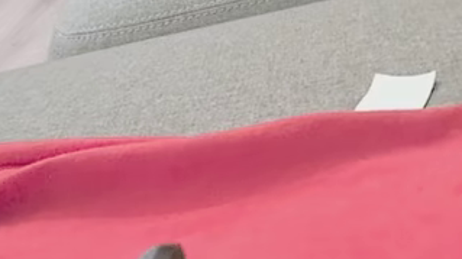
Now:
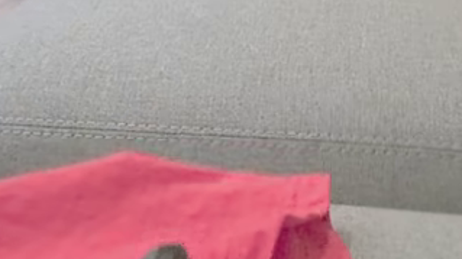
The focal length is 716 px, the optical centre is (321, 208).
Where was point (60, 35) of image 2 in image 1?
out of view
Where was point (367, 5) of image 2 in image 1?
out of view
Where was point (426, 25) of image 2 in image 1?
out of view
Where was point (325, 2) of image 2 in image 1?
out of view
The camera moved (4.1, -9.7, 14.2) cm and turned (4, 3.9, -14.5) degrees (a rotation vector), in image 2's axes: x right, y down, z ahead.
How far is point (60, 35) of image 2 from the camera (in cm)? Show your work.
In image 1: out of view, so can't triangulate
Depth ≈ 50.1 cm
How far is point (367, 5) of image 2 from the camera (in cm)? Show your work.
In image 1: out of view, so can't triangulate
Depth ≈ 54.9 cm
